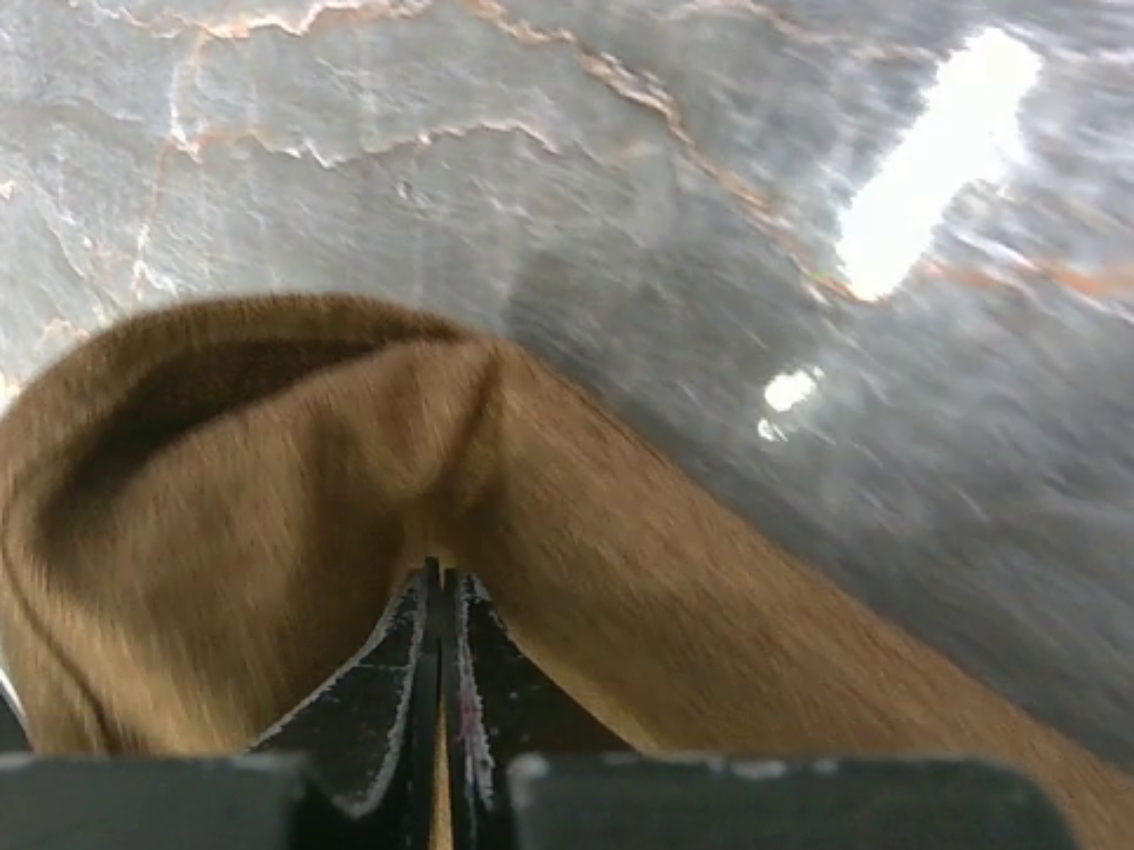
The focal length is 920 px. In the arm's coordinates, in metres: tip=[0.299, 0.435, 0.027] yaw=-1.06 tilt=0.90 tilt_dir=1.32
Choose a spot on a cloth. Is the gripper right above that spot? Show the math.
Cloth: at (212, 494)
Where the gripper would land: (444, 590)
Offset right in the image ≈ -0.006 m
Offset up in the image ≈ 0.024 m
Image right, in the arm's axes = (cos(yaw), sin(yaw)) = (cos(-1.06), sin(-1.06)) = (0.489, -0.872)
Image up, in the arm's axes = (-sin(yaw), cos(yaw)) = (0.872, 0.489)
Move = offset right × image right + offset up × image up = -0.006 × (0.489, -0.872) + 0.024 × (0.872, 0.489) = (0.018, 0.017) m
New position = tip + move = (0.299, 0.435) + (0.018, 0.017) = (0.317, 0.452) m
Length of the move = √(0.018² + 0.017²) = 0.025 m
Lined up (within 0.02 m)? 0.025 ≥ 0.02, so no
